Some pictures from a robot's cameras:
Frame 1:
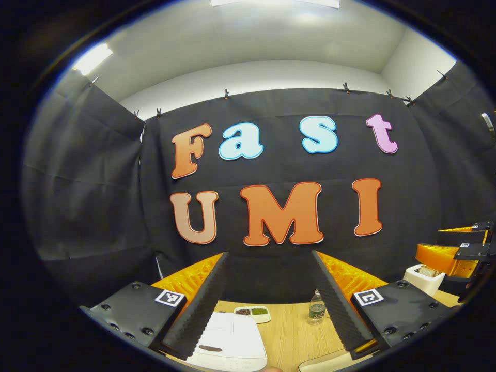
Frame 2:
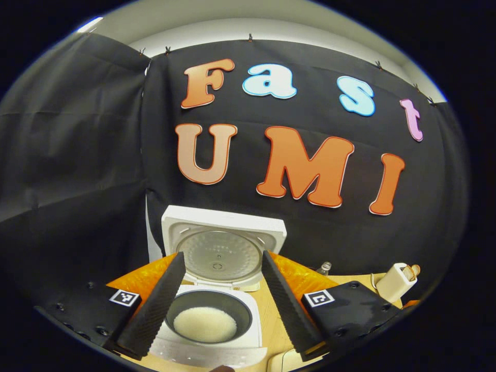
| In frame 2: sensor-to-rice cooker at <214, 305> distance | 0.36 metres. |
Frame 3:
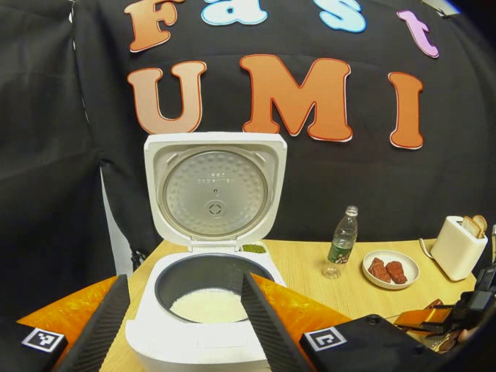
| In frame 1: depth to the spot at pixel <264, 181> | 0.71 metres. |
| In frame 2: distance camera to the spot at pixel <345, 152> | 0.55 metres. |
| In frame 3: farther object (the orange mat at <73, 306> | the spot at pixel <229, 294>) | The spot at pixel <229, 294>. |
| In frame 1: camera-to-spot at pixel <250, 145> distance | 0.77 metres. |
